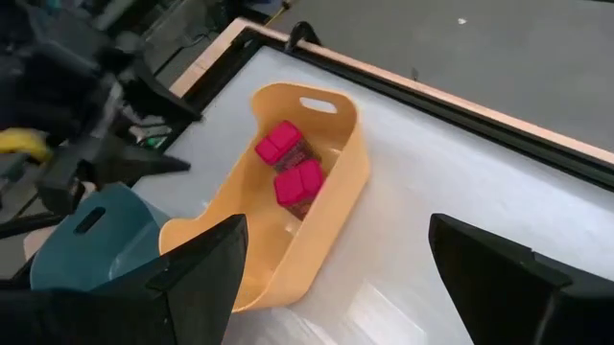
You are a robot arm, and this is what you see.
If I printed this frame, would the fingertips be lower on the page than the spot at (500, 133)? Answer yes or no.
Yes
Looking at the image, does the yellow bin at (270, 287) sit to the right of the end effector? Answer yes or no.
No
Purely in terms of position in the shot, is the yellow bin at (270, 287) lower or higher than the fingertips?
Lower
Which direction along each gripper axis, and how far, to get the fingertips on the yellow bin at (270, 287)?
Left: 51 millimeters, down: 157 millimeters, forward: 151 millimeters
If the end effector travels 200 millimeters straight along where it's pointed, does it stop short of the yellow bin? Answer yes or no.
No
